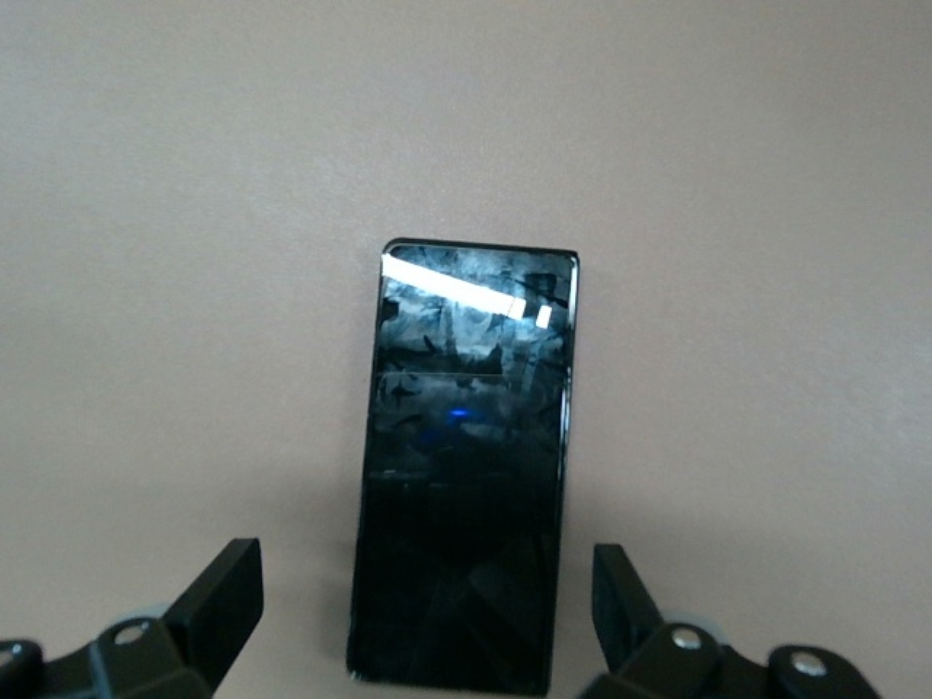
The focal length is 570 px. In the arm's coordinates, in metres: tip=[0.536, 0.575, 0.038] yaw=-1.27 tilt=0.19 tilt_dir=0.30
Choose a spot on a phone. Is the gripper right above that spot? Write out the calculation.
Phone: at (466, 466)
Where the gripper would land: (437, 533)
Error right in the picture ≈ 0.010 m
Error up in the picture ≈ 0.023 m
Picture right, in the arm's axes = (cos(yaw), sin(yaw)) = (cos(-1.27), sin(-1.27)) = (0.296, -0.955)
Picture up, in the arm's axes = (-sin(yaw), cos(yaw)) = (0.955, 0.296)
Move = error right · picture right + error up · picture up = 0.010 · (0.296, -0.955) + 0.023 · (0.955, 0.296) = (0.025, -0.003) m
Goal = tip + move = (0.536, 0.575) + (0.025, -0.003) = (0.561, 0.572) m
Length of the move = √(0.025² + (-0.003)²) = 0.025 m
Lined up (within 0.02 m)? 0.025 ≥ 0.02, so no
